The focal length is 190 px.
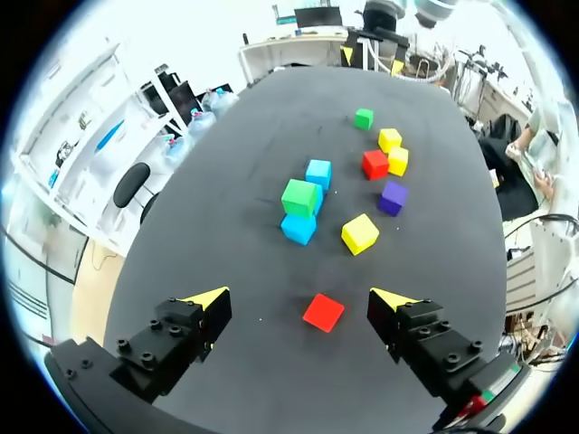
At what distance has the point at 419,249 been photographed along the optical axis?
8.13 inches

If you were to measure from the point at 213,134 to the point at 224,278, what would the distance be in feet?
1.19

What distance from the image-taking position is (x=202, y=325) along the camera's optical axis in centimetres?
6.9

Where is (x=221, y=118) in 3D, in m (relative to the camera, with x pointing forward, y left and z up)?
(0.446, 0.215, 0.286)

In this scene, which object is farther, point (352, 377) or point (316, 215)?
point (316, 215)

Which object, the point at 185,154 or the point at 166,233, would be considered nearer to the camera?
the point at 166,233

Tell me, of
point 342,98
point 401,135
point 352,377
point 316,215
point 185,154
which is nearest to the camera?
point 352,377

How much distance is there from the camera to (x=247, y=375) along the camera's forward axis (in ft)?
0.54

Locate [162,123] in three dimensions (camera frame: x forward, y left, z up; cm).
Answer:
(104.7, 104.8, 75.6)

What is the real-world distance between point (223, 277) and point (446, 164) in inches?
16.31

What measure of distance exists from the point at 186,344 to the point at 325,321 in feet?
0.45

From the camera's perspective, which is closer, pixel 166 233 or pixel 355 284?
pixel 355 284

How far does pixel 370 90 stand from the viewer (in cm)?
41.6

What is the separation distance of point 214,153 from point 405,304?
414 millimetres

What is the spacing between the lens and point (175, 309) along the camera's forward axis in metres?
0.06

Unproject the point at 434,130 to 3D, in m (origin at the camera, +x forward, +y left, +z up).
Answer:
(0.311, -0.306, 0.204)

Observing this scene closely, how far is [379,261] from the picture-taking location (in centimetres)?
21.0

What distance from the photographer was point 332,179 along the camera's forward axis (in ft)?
0.91

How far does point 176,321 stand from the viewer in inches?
2.36

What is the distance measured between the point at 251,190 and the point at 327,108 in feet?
0.88

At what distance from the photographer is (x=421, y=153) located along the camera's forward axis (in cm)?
28.1

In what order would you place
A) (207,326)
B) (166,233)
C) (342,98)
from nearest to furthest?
(207,326) → (166,233) → (342,98)

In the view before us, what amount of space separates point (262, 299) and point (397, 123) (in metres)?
0.41
